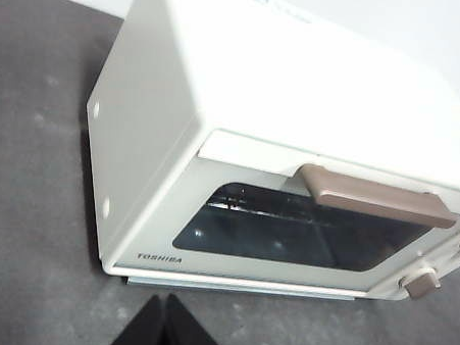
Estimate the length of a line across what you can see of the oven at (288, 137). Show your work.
Physical span ≈ 26.8 cm
Edge pixels: (276, 293), (298, 12)
Span in pixels = √((298 − 276)² + (293 − 12)²) = 282 px
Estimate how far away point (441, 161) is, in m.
0.354
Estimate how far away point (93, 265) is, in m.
0.412
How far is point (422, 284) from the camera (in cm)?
47.3
